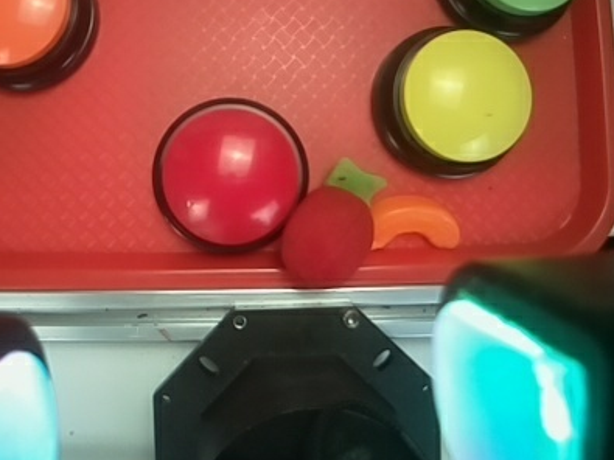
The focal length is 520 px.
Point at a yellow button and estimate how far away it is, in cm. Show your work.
Position in the image: (465, 90)
Opposite edges: (466, 30), (466, 162)
Apparent size = 162 - 30 = 132 px
Real size ~ 7.1 cm
Depth = focal length * real size / apparent size = 520 * 7.1 / 132 = 28.0 cm
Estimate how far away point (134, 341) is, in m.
0.29
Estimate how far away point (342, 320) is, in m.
0.28
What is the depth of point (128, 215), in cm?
29.9
